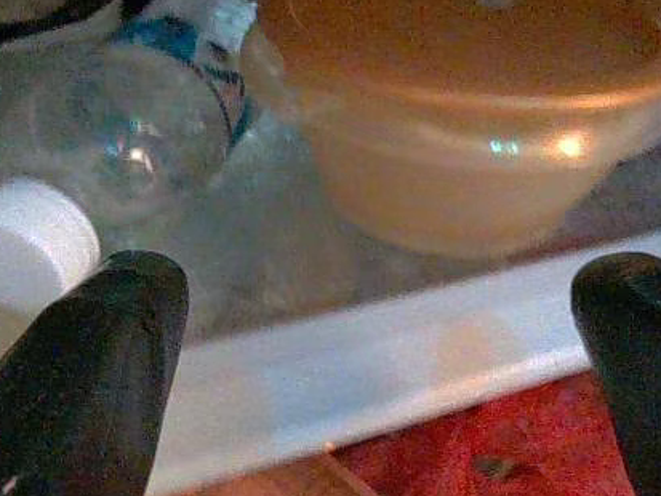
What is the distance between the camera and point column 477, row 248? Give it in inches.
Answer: 7.8 in.
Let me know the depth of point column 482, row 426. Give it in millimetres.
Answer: 315 mm.
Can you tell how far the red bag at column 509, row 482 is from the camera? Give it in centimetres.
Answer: 31.3 cm.
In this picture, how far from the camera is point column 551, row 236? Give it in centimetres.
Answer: 21.8 cm.
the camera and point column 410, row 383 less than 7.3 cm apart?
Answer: No.
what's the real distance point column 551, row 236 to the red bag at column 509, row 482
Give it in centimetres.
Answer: 15.2 cm.
